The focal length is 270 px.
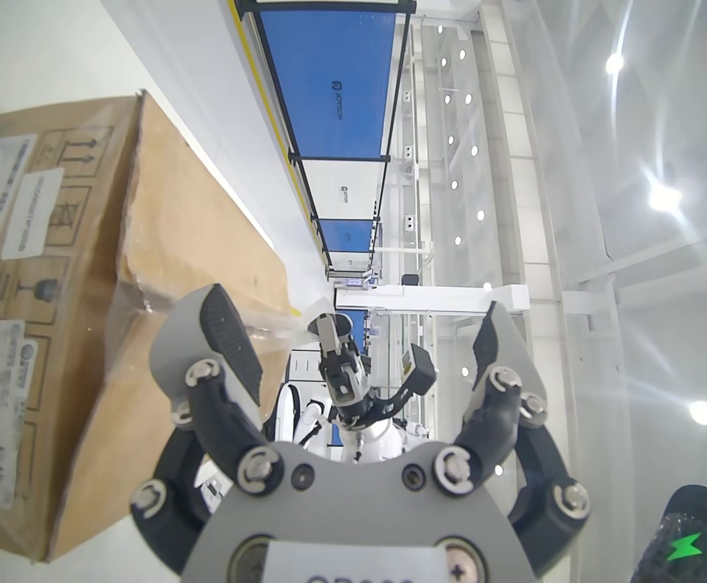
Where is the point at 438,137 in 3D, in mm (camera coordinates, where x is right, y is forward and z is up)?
(1950, 6527, 3872)

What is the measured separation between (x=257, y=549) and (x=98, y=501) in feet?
0.46

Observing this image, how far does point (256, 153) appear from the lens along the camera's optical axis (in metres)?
2.03

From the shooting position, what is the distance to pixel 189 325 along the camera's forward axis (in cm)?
8.6

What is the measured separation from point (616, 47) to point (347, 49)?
412.3 centimetres

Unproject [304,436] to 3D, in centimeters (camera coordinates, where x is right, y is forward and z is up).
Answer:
(-45.9, 214.8, -120.4)

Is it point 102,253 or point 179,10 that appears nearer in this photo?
point 102,253

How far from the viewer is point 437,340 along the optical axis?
22.090 ft

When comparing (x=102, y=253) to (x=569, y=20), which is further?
(x=569, y=20)

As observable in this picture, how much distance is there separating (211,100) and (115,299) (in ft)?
5.94

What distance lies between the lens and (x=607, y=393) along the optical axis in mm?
3764

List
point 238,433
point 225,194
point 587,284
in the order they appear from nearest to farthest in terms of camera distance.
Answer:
point 238,433 → point 225,194 → point 587,284

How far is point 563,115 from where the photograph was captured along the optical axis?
4116 millimetres

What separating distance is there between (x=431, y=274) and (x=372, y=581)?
668.7 centimetres

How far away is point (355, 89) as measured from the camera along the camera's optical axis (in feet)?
6.95

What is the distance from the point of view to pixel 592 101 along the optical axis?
142.45 inches

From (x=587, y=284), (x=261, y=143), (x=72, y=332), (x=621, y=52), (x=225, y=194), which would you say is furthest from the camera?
(x=587, y=284)

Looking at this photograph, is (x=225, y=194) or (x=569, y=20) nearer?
(x=225, y=194)

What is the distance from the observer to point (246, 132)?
73.35 inches

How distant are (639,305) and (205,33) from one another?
213.86 inches

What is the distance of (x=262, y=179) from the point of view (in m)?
2.17

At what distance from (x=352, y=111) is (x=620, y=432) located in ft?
17.58

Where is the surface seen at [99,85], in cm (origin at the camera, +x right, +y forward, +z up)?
(-27.5, 25.0, 21.6)
